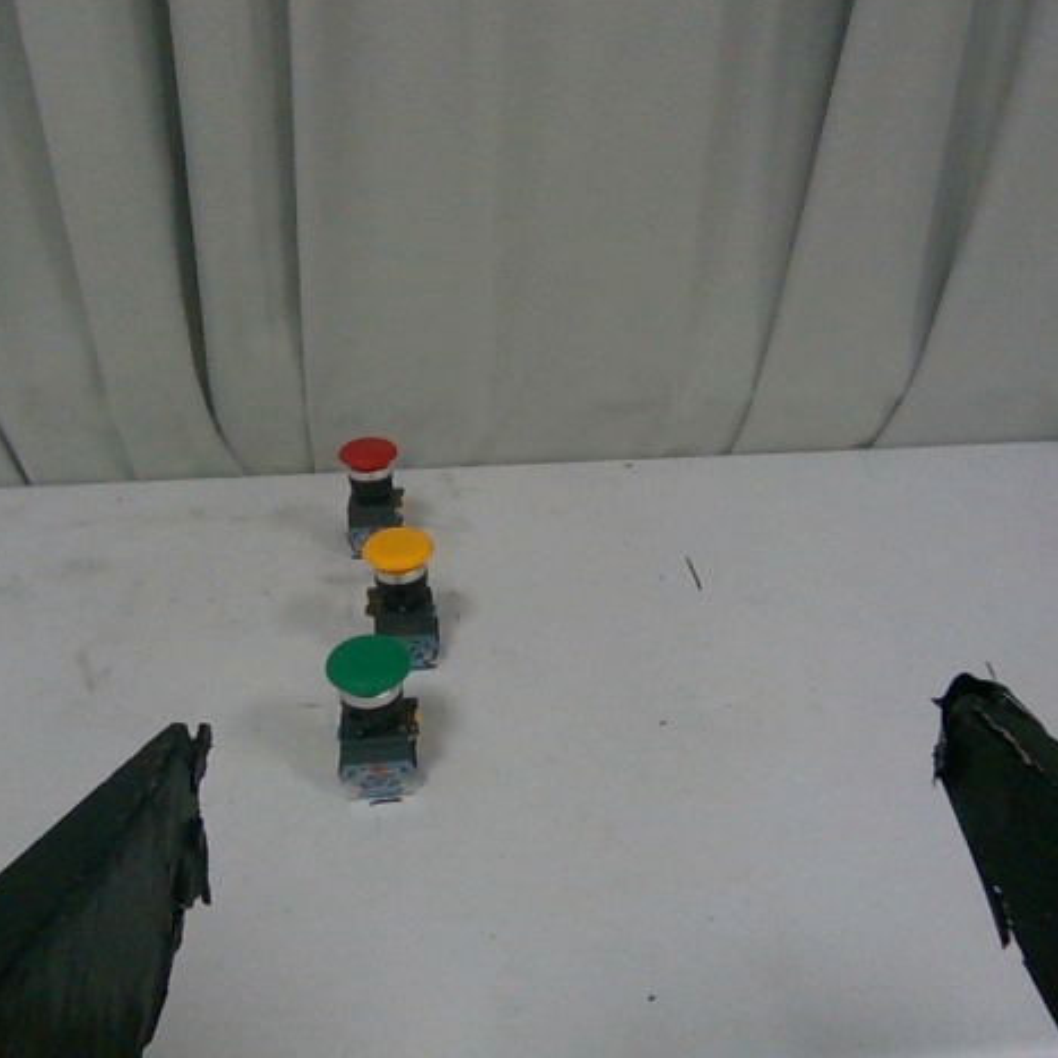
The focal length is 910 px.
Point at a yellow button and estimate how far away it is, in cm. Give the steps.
Position in the image: (402, 549)
Endpoints: (363, 551), (431, 551)
Span in pixels = 431 - 363 = 68 px
Actual span ≈ 3.6 cm
Depth = focal length × actual span / span in pixels = 910 × 3.6 / 68 = 48.2 cm
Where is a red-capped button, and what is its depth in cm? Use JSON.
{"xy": [365, 456], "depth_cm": 58.2}
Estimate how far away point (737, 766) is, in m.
0.445
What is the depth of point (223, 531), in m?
0.646
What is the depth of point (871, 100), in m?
0.553
